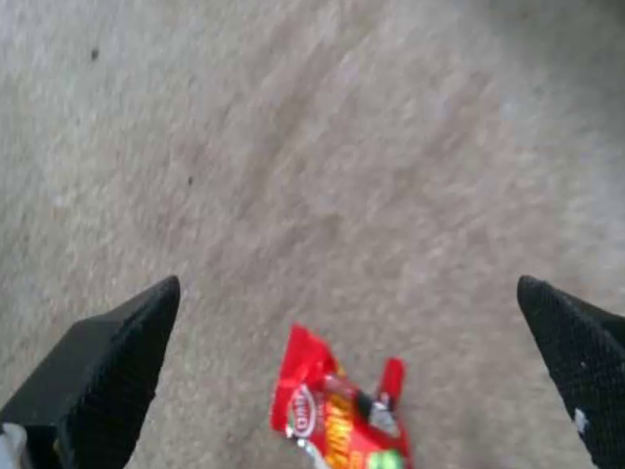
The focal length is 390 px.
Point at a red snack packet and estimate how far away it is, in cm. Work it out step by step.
Pixel: (351, 432)
Opposite edges: (273, 400), (408, 448)
Size in the image = √((408 − 273)² + (448 − 400)²) = 143 px
Physical size ≈ 7.1 cm
Depth = focal length × physical size ÷ size in the image = 390 × 7.1 ÷ 143 = 19.4 cm
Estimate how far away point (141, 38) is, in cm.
30.3
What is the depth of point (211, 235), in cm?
24.5
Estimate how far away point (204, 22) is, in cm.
30.0
